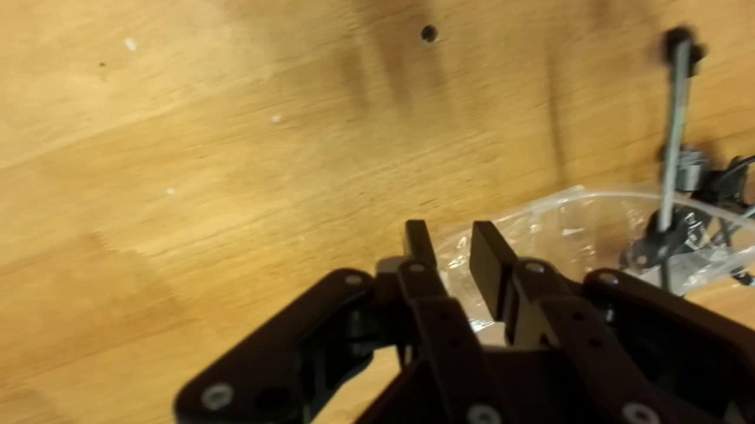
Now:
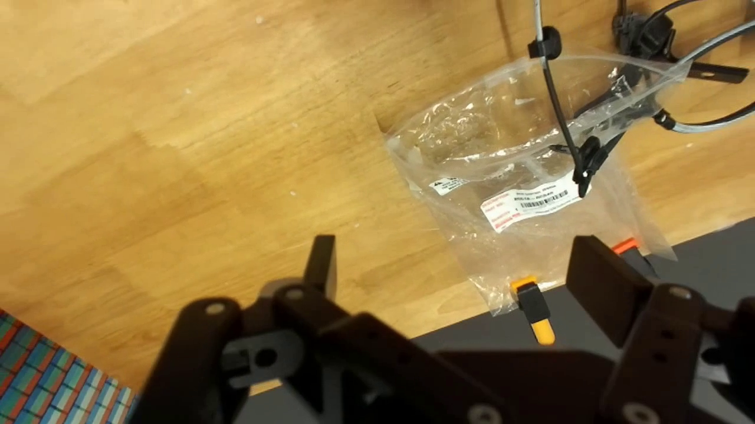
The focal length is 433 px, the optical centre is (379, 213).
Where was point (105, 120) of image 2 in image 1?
[52, 217]
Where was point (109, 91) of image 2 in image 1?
[63, 183]
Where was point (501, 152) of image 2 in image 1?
hidden
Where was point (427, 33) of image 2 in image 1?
[477, 150]
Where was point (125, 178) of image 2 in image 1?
[68, 287]
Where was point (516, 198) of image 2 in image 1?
hidden
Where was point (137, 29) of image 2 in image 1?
[114, 114]
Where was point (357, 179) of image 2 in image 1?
hidden
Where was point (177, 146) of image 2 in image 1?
[144, 254]
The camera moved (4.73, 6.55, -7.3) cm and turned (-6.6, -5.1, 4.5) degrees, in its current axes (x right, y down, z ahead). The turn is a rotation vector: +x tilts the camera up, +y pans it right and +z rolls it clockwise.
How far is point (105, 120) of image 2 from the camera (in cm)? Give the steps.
Match in image 1: (52, 217)
Lens distortion: small
With the camera's turn undone = (52, 217) rotated by (6.6, 5.1, -4.5) degrees = (108, 191)
Parallax in y = 191 - 120 = 71 px
Pixels from centre = 191 - 213 = -22 px
Depth = (focal length * move down - pixels from centre * move ahead) / parallax = (433 * 6.55 - (-22) * (-7.3)) / 71 = (2836.15 - 160.6) / 71 = 2675.55 / 71 = 37.7 cm
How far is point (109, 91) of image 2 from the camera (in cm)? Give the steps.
Match in image 1: (63, 183)
Lens distortion: small
With the camera's turn undone = (63, 183) rotated by (6.6, 5.1, -4.5) degrees = (112, 158)
Parallax in y = 158 - 91 = 67 px
Pixels from centre = 158 - 213 = -55 px
Depth = (focal length * move down - pixels from centre * move ahead) / parallax = (433 * 6.55 - (-55) * (-7.3)) / 67 = (2836.15 - 401.5) / 67 = 2434.65 / 67 = 36.3 cm
